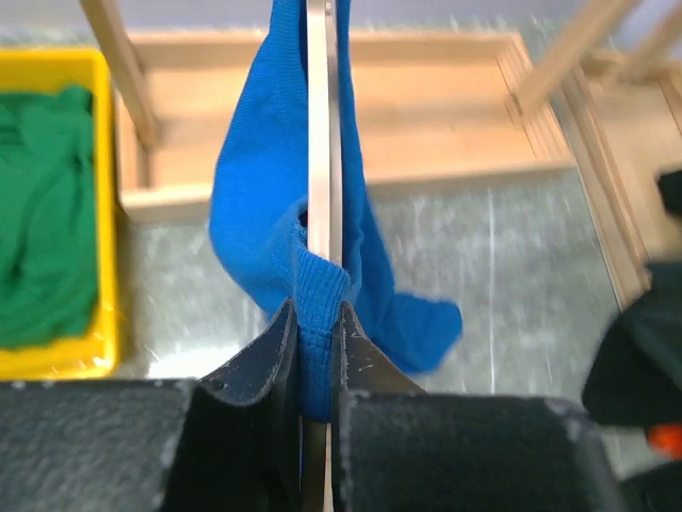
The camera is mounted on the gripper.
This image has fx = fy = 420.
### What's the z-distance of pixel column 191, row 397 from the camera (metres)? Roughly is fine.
The depth is 0.03 metres.

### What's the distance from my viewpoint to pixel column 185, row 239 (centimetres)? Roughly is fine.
It's roughly 48 centimetres from the lens.

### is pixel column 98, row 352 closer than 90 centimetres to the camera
Yes.

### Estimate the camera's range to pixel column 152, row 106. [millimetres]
525 millimetres, roughly.

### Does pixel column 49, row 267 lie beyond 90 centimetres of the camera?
No.

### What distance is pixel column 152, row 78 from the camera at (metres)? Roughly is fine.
It's about 0.54 metres away.

